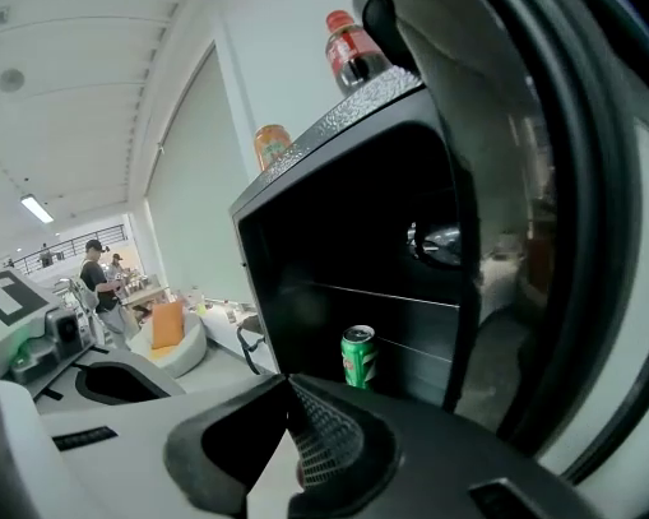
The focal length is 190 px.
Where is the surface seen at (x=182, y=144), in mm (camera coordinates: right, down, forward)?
(-1255, -1122, 1387)

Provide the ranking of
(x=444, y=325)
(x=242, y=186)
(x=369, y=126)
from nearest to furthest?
(x=369, y=126) → (x=444, y=325) → (x=242, y=186)

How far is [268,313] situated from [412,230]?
29.7cm

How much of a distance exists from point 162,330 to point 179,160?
5.877 ft

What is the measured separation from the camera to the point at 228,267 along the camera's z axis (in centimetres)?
135.3

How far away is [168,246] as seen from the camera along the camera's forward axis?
2.18 metres

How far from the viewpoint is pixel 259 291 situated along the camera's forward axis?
34.4cm

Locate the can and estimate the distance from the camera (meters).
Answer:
(358, 353), 0.297 meters

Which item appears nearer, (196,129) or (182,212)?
(196,129)

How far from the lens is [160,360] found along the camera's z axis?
4.027 feet

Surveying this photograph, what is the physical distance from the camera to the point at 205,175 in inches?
48.69

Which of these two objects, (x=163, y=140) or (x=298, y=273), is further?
(x=163, y=140)

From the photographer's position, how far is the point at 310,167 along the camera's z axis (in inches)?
6.00

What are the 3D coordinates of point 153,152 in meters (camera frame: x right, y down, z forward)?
(-2.174, -1.525, 1.821)

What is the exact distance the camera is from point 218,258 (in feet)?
4.64

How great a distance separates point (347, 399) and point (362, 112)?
152mm

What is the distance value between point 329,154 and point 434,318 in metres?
0.41

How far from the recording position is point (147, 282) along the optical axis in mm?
3036
